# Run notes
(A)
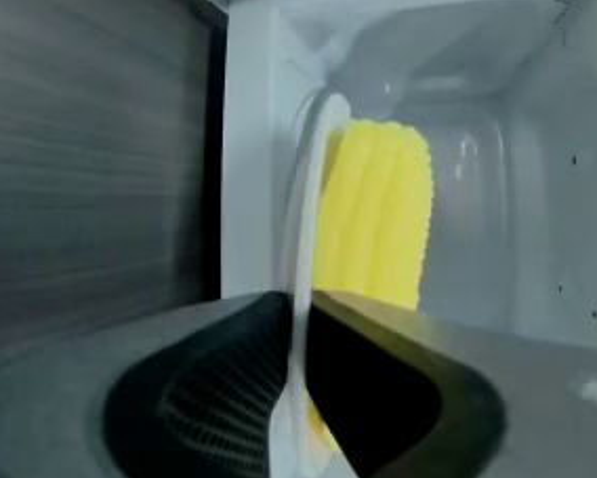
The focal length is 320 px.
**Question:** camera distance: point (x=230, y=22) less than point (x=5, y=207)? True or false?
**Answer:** False

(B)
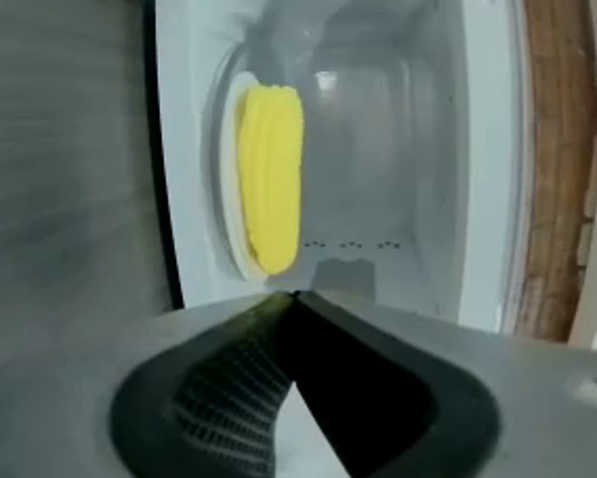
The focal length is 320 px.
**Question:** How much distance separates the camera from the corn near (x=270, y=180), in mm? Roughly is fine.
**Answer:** The corn near (x=270, y=180) is at a depth of 239mm.

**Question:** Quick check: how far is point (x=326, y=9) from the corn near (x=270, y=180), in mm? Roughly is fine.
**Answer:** The real-world distance between point (x=326, y=9) and the corn near (x=270, y=180) is approximately 196mm.

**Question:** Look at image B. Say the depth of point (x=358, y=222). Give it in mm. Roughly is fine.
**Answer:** Point (x=358, y=222) lies at roughly 467mm from the camera.

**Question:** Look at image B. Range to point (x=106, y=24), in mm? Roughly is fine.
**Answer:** The distance from the camera to point (x=106, y=24) comes out to 152mm.

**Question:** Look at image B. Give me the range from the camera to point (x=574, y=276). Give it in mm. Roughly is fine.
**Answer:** The image puts point (x=574, y=276) at a depth of 647mm.

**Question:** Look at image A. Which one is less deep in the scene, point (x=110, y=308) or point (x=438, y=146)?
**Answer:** Comparing how far point (x=110, y=308) and point (x=438, y=146) are from the camera, the nearer is point (x=110, y=308).

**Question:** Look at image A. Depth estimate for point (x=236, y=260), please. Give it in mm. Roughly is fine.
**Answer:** Point (x=236, y=260) sits 163mm from the camera.

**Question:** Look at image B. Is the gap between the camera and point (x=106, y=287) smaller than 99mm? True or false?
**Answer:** False

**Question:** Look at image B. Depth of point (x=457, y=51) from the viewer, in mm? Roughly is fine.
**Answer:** Judging by eye, point (x=457, y=51) is 158mm from the camera.

